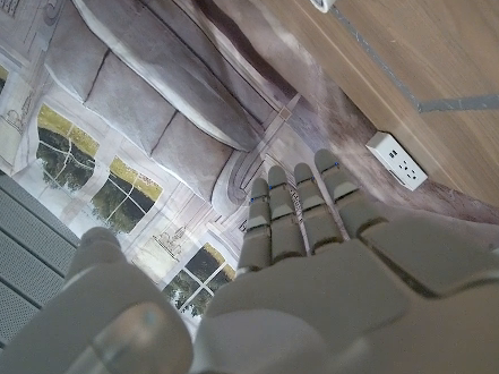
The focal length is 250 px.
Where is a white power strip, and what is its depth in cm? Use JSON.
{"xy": [384, 146], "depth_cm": 58.5}
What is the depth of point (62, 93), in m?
0.610
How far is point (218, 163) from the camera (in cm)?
64.7
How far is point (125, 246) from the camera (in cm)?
78.3
